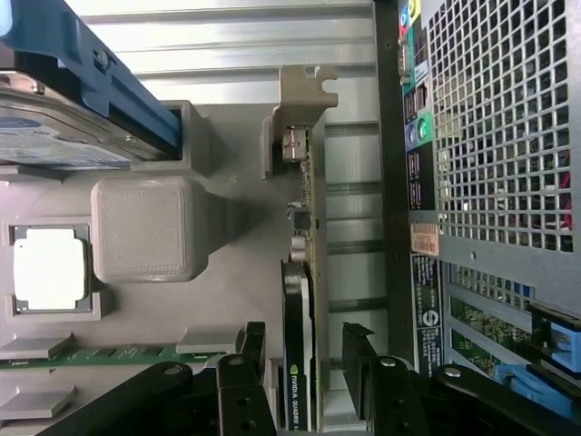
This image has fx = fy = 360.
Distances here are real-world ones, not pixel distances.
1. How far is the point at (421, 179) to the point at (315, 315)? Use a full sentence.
The straight-line distance between the point at (421, 179) and the point at (315, 315) is 4 inches.
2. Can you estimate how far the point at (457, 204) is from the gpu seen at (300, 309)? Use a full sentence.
The gpu seen at (300, 309) and the point at (457, 204) are 3 inches apart.
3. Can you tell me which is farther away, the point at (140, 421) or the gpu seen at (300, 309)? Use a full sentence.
As for the point at (140, 421) and the gpu seen at (300, 309), the farther away is the gpu seen at (300, 309).
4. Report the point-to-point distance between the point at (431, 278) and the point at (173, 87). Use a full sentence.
The distance of the point at (431, 278) from the point at (173, 87) is about 8 inches.
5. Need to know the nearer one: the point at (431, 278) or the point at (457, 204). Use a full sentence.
Comparing the point at (431, 278) with the point at (457, 204), the nearer to the camera is the point at (457, 204).
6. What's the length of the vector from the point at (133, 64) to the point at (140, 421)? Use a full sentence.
The point at (133, 64) and the point at (140, 421) are 9 inches apart.
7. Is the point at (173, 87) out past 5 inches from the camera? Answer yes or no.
yes
